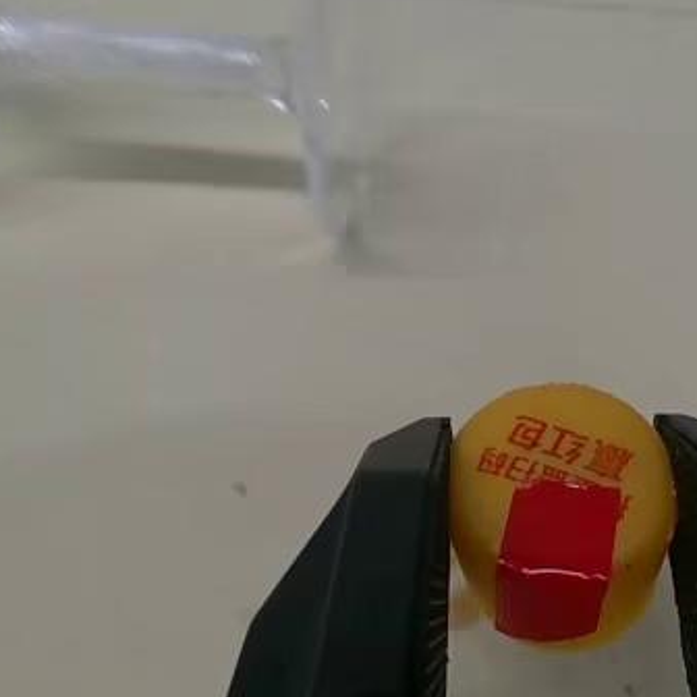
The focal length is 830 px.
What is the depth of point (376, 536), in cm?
7.2
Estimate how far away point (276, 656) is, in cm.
6.4
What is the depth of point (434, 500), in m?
0.077
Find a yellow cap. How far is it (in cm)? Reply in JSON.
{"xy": [561, 515], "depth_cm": 8.3}
